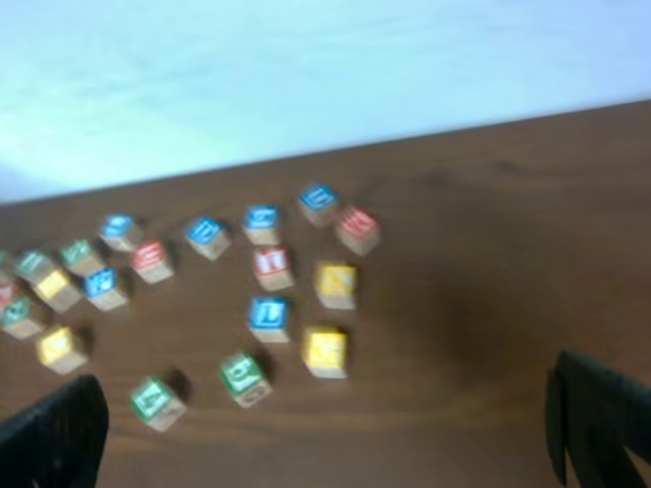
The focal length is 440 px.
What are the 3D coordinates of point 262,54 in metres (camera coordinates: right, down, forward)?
(-0.069, -0.206, 0.475)

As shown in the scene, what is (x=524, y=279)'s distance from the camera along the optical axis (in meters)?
0.43

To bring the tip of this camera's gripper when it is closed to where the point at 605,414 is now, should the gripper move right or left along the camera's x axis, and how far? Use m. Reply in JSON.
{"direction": "right", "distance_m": 0.051}

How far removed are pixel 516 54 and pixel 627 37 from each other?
4.61 inches

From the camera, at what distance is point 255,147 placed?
1.896 ft

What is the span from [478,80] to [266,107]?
25.1cm

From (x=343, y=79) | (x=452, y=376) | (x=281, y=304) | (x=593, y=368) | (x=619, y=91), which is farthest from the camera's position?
(x=619, y=91)

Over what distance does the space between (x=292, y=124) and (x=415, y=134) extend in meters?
0.16

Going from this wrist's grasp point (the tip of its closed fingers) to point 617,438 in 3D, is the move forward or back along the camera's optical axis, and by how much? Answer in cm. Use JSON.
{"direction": "back", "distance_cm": 2.0}

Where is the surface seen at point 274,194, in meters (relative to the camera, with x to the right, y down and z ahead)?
(-0.064, -0.062, 0.554)

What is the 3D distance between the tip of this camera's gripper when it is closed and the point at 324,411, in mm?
312

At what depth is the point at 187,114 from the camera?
531 millimetres

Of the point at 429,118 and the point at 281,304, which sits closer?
the point at 281,304

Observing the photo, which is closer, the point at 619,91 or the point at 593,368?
the point at 593,368

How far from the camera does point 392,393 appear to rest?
0.39 meters

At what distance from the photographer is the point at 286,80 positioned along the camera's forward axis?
50.3cm

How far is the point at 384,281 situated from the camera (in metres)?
0.46

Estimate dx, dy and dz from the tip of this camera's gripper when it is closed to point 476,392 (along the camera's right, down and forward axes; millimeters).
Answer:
(131, 92, 282)

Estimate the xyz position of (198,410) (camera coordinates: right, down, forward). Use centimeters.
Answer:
(-11.7, 15.3, 40.1)

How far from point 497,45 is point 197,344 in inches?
17.78

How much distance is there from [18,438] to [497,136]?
581 mm

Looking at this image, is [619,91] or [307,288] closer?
[307,288]

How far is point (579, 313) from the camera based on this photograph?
15.92 inches

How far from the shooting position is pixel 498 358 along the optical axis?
391 millimetres

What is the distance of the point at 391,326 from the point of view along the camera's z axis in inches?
16.72

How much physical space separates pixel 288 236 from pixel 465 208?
20.3 centimetres

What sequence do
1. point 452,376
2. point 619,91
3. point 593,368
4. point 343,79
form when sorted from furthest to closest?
point 619,91, point 343,79, point 452,376, point 593,368
